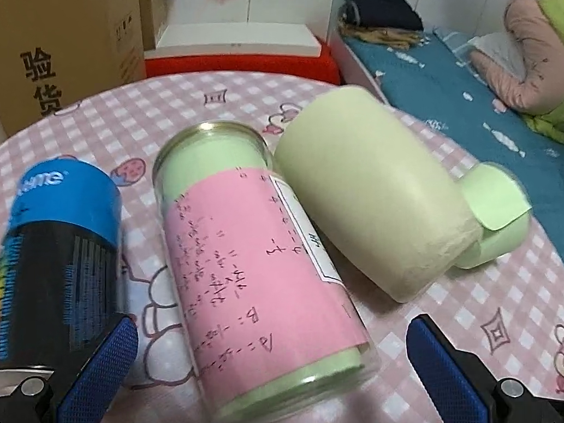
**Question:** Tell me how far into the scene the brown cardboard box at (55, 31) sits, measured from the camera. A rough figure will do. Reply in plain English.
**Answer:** Relative to the camera, the brown cardboard box at (55, 31) sits at a depth of 25in.

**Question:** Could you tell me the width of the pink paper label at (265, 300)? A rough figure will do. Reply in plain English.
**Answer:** The real width of the pink paper label at (265, 300) is roughly 2in.

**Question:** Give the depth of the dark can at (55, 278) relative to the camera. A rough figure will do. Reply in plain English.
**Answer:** The camera is separated from the dark can at (55, 278) by 4in.

